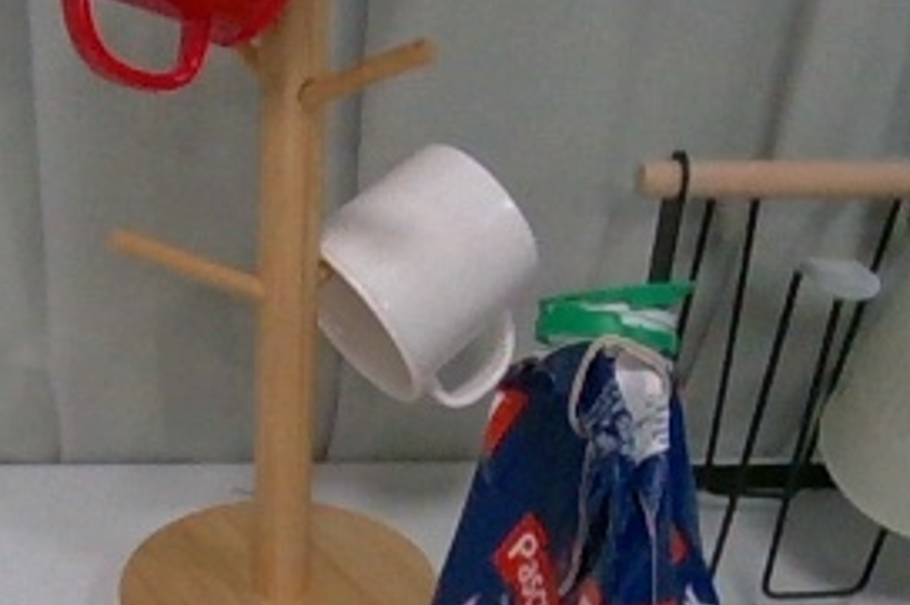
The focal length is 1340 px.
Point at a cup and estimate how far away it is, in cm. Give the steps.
Location: (433, 252)
Edge pixels: (350, 363), (511, 202)
Apparent span = √((511 - 350)² + (363 - 202)²) = 228 px
True span ≈ 8.1 cm
Depth = focal length × true span / apparent span = 1340 × 8.1 / 228 = 47.6 cm
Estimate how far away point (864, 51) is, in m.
0.50
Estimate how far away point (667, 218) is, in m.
0.47
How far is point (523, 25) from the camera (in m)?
0.48
